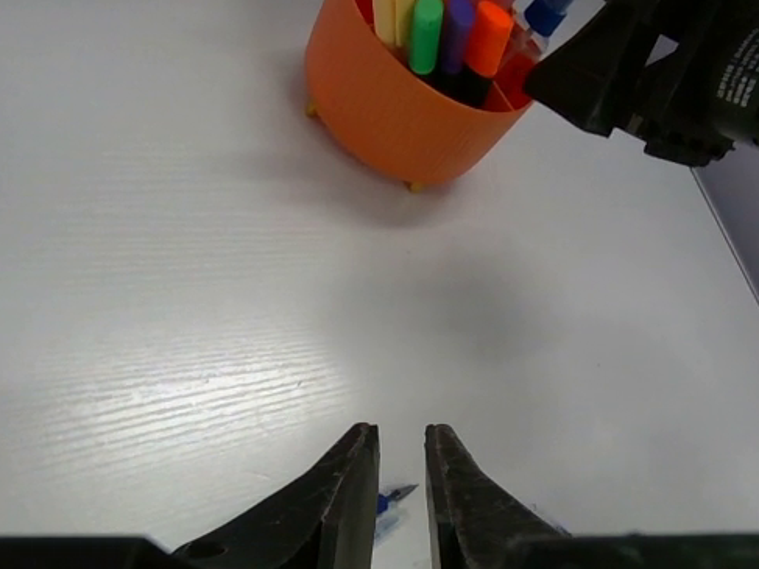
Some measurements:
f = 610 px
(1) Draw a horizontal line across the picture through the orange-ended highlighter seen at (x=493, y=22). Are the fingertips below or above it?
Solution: below
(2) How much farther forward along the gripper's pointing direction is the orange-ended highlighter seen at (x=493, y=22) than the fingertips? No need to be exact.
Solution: 28 centimeters
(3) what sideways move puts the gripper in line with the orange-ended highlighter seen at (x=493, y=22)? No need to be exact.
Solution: 5 centimeters right
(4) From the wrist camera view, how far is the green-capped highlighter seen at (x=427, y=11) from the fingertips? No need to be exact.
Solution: 27 centimeters
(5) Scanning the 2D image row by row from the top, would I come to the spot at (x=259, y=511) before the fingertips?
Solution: no
